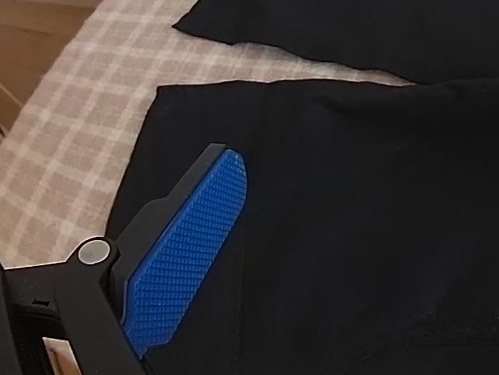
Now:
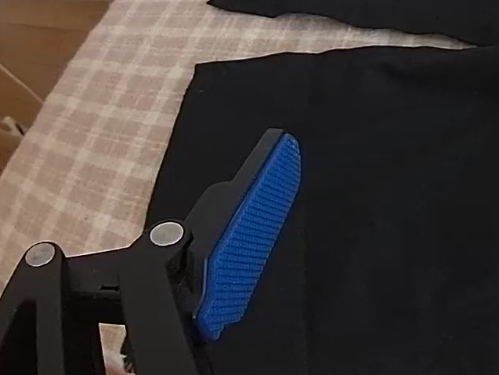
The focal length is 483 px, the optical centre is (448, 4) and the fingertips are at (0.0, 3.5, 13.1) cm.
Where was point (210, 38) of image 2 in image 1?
[172, 61]
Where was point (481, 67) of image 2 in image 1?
[414, 105]
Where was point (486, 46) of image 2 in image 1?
[425, 85]
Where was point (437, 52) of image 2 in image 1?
[378, 88]
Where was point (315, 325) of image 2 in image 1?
[248, 337]
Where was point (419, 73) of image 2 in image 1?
[356, 108]
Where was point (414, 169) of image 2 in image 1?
[345, 200]
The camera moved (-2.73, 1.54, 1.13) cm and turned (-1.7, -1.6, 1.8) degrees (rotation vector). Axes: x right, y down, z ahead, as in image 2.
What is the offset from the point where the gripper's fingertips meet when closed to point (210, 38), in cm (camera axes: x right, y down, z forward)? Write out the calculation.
In image 1: (172, 61)
Lens distortion: too large to triangulate
Depth by eye: about 31.7 cm
Right of the camera: about -17.2 cm
Down from the camera: about 2.4 cm
From the fingertips = (right, down, depth) - fingertips = (-17.2, 2.4, 31.7) - (0.0, 3.5, 13.1) = (-17.2, -1.1, 18.6) cm
Is that point where the fingertips would close? no
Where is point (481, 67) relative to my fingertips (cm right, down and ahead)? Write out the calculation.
In image 1: (414, 105)
Lens distortion: small
Corrected for the turn = (414, 105) rotated by (1.7, 1.6, -1.8) degrees = (431, 91)
Parallax in x = 431 - 481 = -50 px
Pixels from centre = 431 - 448 = -17 px
Depth = (focal length * move right - pixels from centre * move ahead) / parallax = (483 * (-2.73) - (-17) * 1.13) / (-50) = (-1318.59 - (-19.21)) / (-50) = -1299.38 / (-50) = 26.0 cm
Right of the camera = (x - centre x) * depth / focal length = (481 - 448) * 26.0 / 483 = 1.8 cm
Down from the camera = (y - centre y) * depth / focal length = (67 - 4) * 26.0 / 483 = 3.4 cm
From the fingertips = (right, down, depth) - fingertips = (1.8, 3.4, 26.0) - (0.0, 3.5, 13.1) = (1.8, -0.1, 12.9) cm
Is that point where the fingertips would close? no
